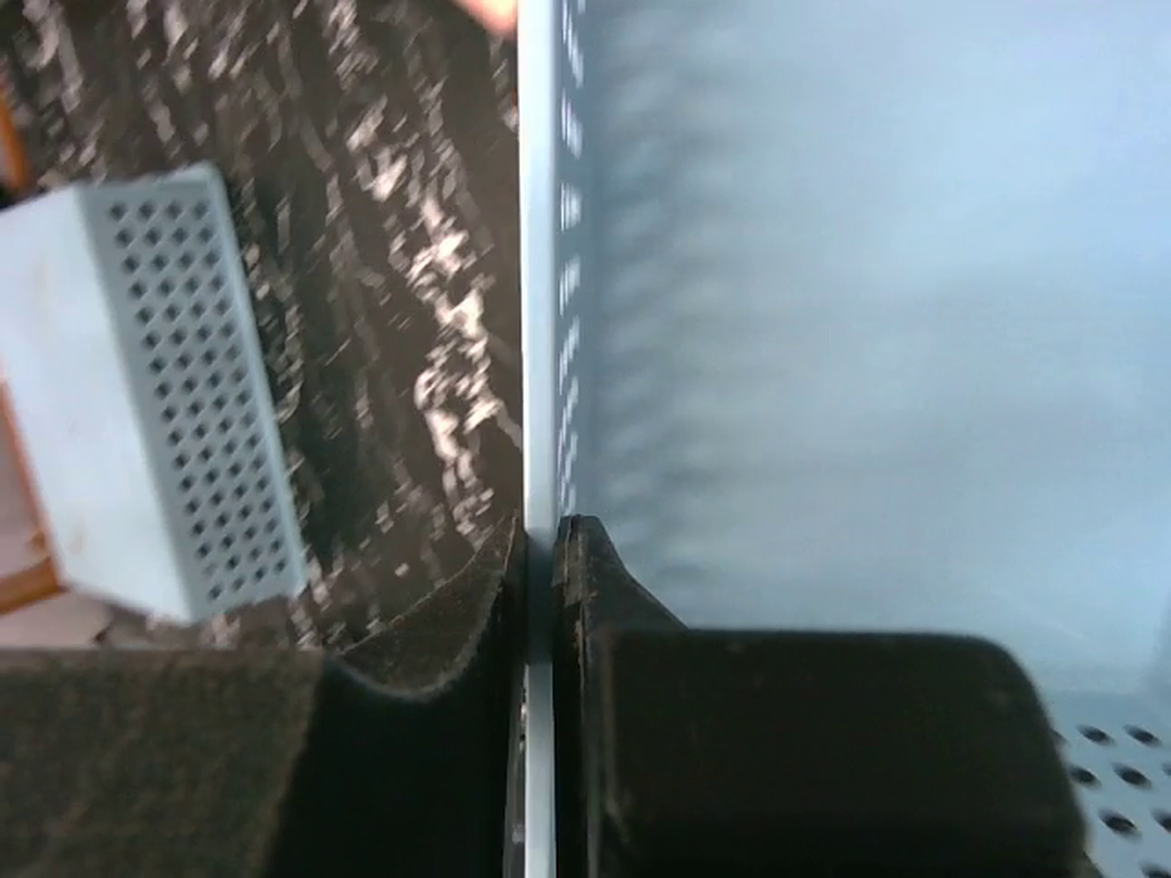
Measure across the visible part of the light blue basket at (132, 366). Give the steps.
True size ≈ 26.2 cm
Opposite edges: (92, 185), (186, 621)
Size in the image = sqrt((186 - 92)^2 + (621 - 185)^2) = 446 px
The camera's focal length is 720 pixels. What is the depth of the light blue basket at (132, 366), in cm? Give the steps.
Distance = focal length * true size / size in the image = 720 * 26.2 / 446 = 42.3 cm
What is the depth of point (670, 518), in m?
0.22
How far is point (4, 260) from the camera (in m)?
0.46
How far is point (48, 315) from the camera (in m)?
0.44
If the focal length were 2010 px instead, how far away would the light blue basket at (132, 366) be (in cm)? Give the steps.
Distance = focal length * true size / size in the image = 2010 * 26.2 / 446 = 118.1 cm
